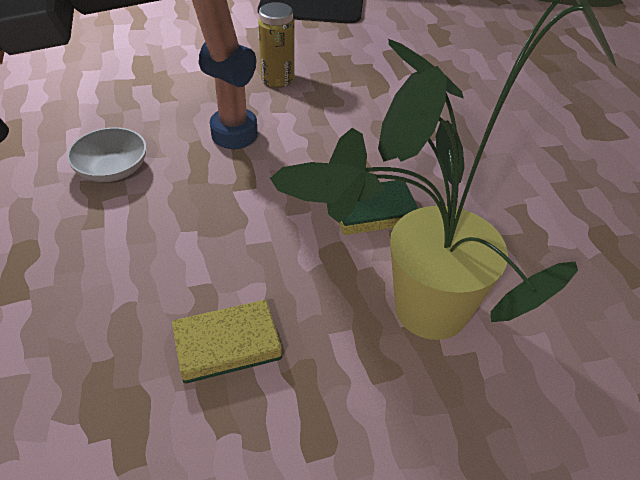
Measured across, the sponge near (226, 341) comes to 3.0 inches.
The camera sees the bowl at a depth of 36.8 inches.
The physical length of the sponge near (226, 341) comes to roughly 4.5 inches.
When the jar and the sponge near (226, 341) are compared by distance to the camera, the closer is the sponge.
